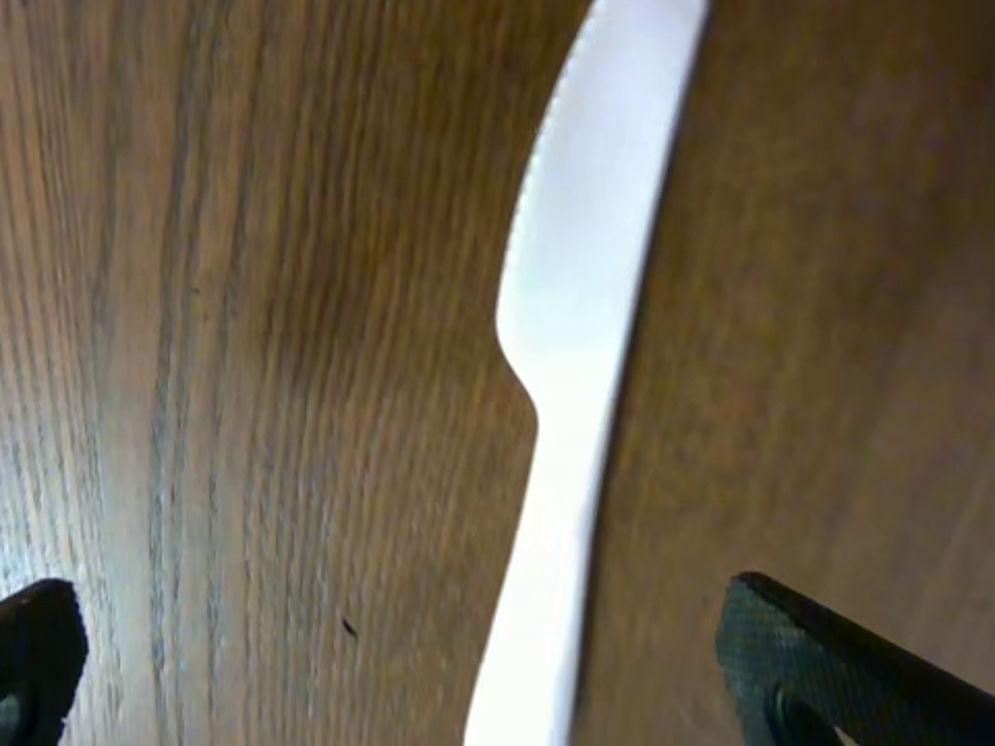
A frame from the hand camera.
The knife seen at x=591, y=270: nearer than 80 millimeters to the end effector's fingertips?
Yep
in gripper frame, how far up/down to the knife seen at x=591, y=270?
38 millimeters up
